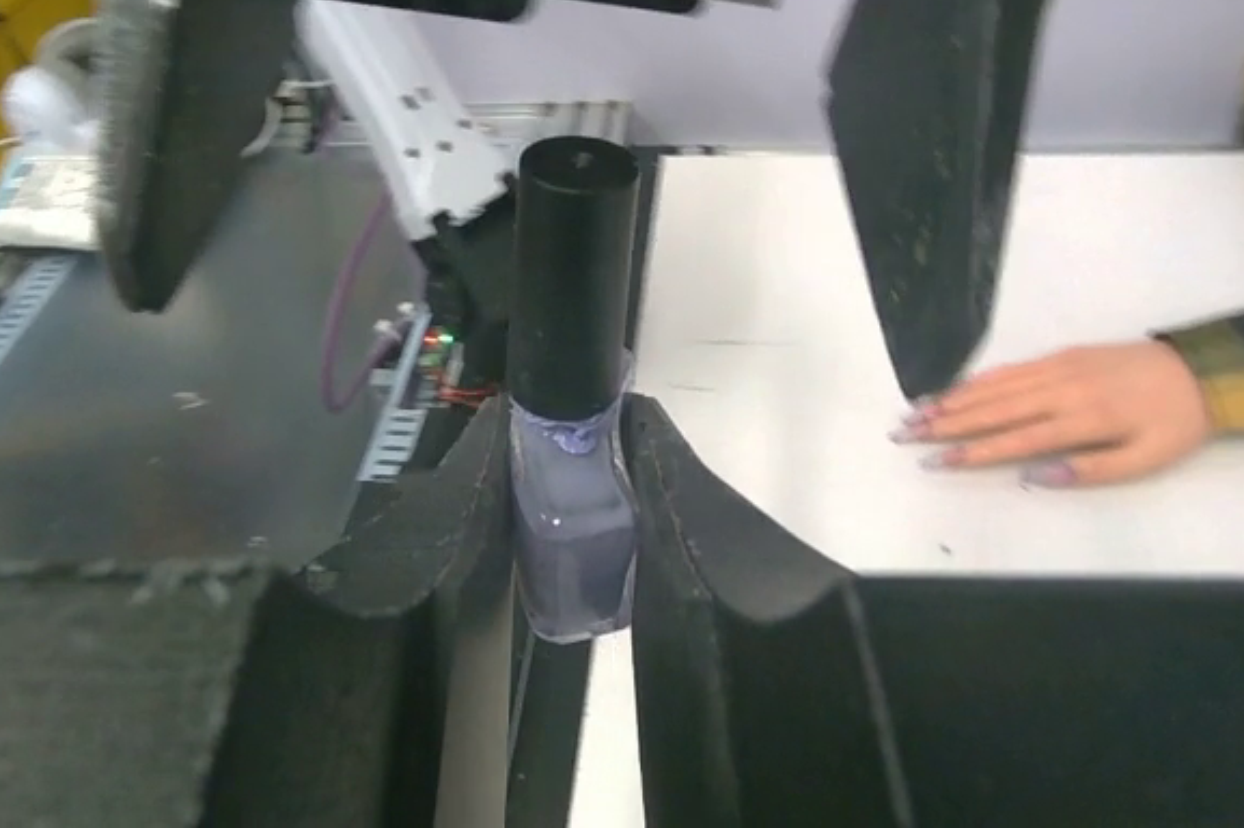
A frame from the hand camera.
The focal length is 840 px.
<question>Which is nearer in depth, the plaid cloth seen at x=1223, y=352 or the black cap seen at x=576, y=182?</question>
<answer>black cap</answer>
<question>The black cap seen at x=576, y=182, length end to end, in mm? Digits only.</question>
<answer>37</answer>
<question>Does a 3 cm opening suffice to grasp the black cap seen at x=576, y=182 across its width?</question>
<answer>yes</answer>
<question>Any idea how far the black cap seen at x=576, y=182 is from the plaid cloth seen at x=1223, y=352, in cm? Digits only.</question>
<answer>53</answer>
